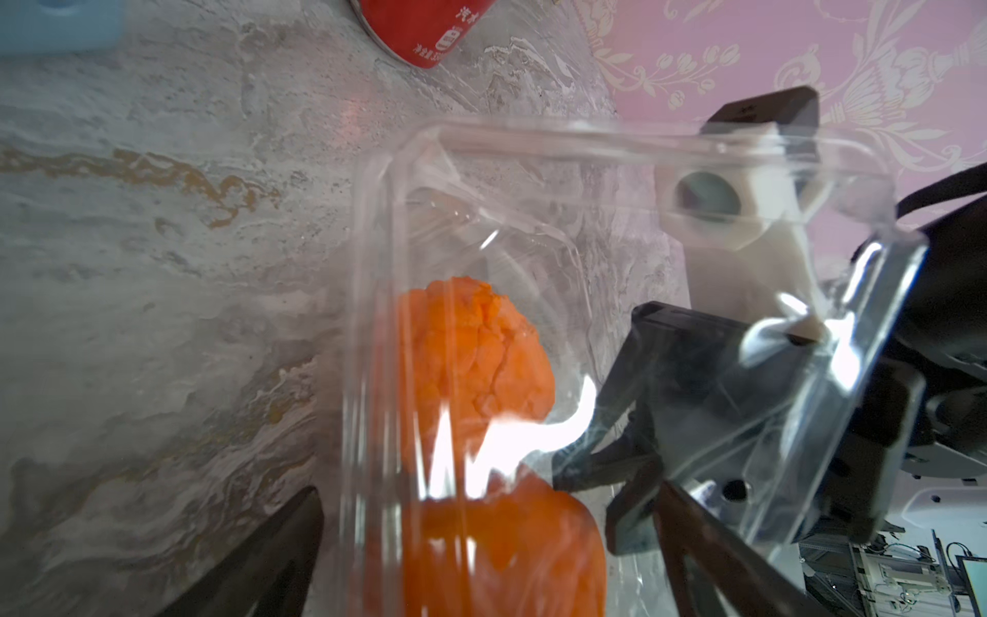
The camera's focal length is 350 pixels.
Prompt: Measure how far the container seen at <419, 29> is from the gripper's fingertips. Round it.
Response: Close to 8 inches.

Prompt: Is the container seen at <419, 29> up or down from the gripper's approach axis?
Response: It's up in the gripper's frame.

